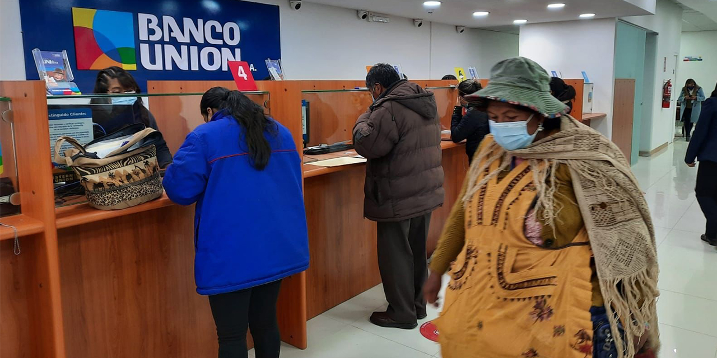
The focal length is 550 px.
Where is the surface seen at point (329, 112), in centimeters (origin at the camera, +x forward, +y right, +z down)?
(399, -21, -48)

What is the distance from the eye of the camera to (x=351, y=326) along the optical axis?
3.28 meters

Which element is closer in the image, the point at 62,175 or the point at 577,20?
the point at 62,175

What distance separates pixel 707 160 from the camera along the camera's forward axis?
4.53m

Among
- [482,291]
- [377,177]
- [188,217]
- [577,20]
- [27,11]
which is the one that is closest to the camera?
[482,291]

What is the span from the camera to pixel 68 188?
7.23 feet

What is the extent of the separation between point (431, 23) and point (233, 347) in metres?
8.39

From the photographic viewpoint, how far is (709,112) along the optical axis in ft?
14.8

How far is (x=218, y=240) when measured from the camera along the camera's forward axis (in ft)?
6.67

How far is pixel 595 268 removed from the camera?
1.44 m

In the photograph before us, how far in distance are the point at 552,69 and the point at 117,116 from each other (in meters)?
8.27

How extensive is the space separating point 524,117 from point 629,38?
8956mm

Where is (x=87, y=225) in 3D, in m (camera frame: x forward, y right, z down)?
(2.21, -1.09, 0.19)

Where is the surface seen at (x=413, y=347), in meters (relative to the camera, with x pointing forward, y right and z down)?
(3.00, 0.30, 0.93)

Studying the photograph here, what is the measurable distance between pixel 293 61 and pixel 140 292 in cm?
500

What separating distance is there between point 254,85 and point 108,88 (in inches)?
42.8

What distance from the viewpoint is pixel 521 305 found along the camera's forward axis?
1462mm

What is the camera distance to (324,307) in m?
3.48

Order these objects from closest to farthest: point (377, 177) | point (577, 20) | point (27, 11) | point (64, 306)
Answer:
1. point (64, 306)
2. point (377, 177)
3. point (27, 11)
4. point (577, 20)

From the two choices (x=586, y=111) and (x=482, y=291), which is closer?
(x=482, y=291)

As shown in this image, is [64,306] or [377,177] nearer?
[64,306]

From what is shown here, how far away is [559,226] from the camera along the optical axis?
4.79 feet

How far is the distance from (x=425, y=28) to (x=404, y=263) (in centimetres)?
708
